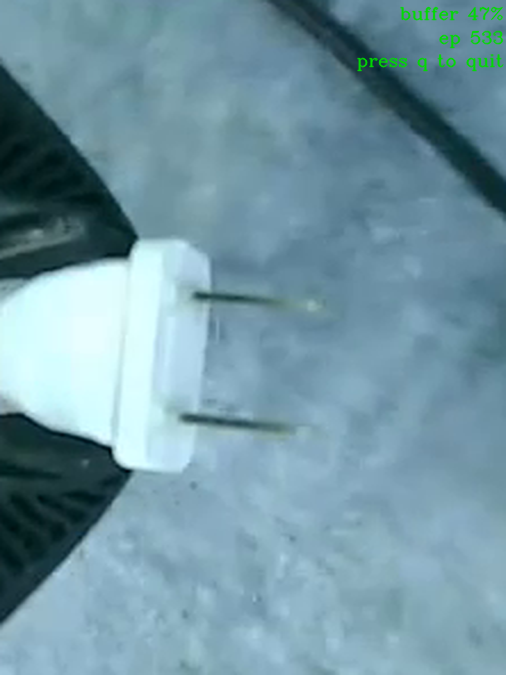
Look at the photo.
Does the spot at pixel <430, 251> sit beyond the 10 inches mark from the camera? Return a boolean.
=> False
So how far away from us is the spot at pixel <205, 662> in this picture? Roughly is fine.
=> About 6 inches
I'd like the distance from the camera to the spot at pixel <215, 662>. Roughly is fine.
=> About 6 inches
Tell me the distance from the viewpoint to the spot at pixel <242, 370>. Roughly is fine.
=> About 6 inches
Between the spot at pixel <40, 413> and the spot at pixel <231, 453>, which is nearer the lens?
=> The spot at pixel <40, 413>
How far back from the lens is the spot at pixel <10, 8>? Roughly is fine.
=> About 6 inches
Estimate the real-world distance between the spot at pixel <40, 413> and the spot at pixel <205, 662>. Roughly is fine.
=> About 2 inches
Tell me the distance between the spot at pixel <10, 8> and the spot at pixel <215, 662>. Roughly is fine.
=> About 4 inches
